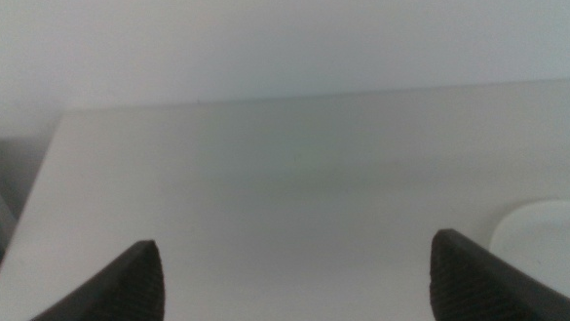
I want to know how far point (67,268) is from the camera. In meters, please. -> About 0.410 metres.
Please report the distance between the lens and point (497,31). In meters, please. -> I'd say 0.573 metres.
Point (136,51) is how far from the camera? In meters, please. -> 0.546 metres or so.
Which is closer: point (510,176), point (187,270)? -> It looks like point (187,270) is nearer.
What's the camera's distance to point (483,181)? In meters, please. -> It's about 0.505 metres away.
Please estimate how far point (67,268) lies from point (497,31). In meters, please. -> I get 0.569 metres.
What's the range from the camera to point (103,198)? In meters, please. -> The camera is 0.480 metres from point (103,198).
